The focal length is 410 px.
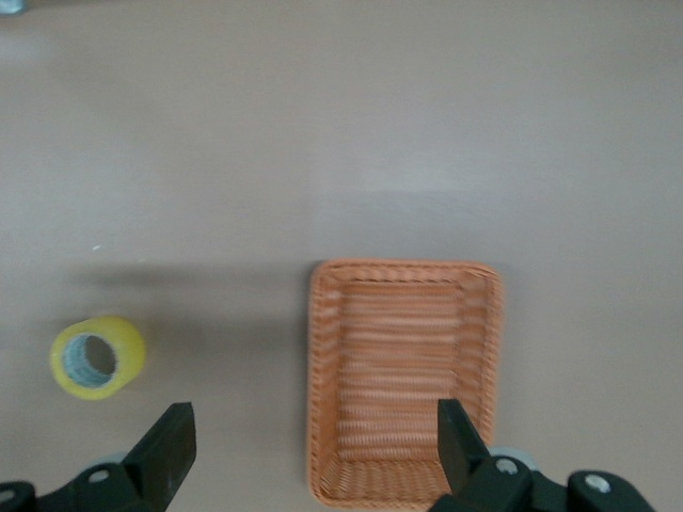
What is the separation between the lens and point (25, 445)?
0.62 m

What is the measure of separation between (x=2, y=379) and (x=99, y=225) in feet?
0.92

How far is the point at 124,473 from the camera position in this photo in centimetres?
10.6

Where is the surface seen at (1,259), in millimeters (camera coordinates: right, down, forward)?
(-499, 3, 596)

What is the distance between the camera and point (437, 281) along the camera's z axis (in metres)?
0.57

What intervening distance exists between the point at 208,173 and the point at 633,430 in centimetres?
71.3

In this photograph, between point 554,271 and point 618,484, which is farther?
point 554,271

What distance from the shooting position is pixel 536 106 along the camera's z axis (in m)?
0.56

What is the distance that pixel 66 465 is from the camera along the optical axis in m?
0.62

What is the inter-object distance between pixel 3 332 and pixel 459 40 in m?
0.78

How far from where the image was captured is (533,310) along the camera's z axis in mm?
583

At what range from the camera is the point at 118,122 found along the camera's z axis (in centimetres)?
57.4

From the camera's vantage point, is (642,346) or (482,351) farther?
(642,346)

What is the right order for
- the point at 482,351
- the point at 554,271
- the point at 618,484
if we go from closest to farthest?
the point at 618,484
the point at 482,351
the point at 554,271

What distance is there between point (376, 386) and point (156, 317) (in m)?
0.33

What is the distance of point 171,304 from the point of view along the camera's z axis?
1.954 feet

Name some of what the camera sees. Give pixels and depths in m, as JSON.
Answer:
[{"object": "basket", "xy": [406, 373], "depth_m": 0.591}, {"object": "tape", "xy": [97, 357], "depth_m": 0.599}]

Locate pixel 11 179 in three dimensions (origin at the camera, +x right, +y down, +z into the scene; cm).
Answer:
(-47.6, -11.2, 58.5)
